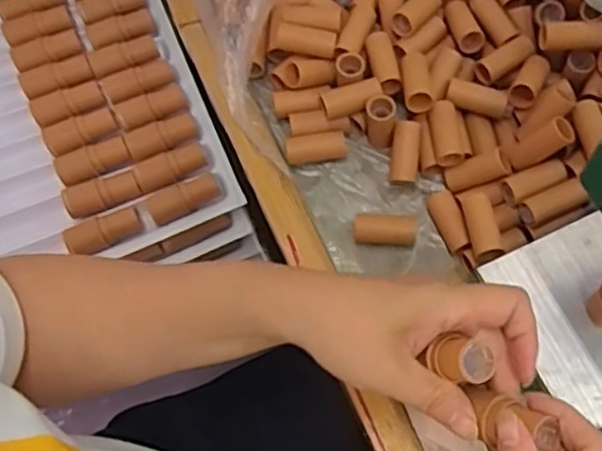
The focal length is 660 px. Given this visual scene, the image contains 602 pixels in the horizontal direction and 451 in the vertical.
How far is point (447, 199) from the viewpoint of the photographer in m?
0.480

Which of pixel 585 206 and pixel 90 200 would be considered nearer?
pixel 585 206

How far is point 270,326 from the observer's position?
35.3 centimetres

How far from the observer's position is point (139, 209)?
54.6cm

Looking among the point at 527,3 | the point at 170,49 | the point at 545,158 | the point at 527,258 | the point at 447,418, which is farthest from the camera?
the point at 170,49

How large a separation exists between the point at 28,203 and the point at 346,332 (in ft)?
1.102

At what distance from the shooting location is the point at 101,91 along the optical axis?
0.580m

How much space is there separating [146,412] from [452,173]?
31.0cm

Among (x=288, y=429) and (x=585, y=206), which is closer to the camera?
(x=585, y=206)

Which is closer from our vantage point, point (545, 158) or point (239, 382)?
point (545, 158)

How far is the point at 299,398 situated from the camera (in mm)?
548

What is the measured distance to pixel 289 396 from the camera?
21.63 inches

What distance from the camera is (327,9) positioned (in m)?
0.521

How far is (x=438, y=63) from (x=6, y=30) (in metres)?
0.377

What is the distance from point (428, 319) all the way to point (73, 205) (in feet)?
1.107

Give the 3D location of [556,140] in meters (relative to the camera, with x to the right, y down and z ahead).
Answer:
(0.179, -0.060, 0.447)

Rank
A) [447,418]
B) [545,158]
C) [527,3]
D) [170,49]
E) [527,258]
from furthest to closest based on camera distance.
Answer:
1. [170,49]
2. [527,3]
3. [545,158]
4. [527,258]
5. [447,418]

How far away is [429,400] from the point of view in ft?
1.061

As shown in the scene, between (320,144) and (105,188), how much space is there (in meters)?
0.180

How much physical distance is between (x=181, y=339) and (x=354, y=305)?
4.17 inches

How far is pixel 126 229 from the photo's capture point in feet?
1.786

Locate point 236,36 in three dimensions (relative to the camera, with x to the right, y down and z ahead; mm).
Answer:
(-45, -138, 496)

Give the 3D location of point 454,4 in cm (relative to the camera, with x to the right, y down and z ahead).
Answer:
(12.4, -17.9, 52.6)
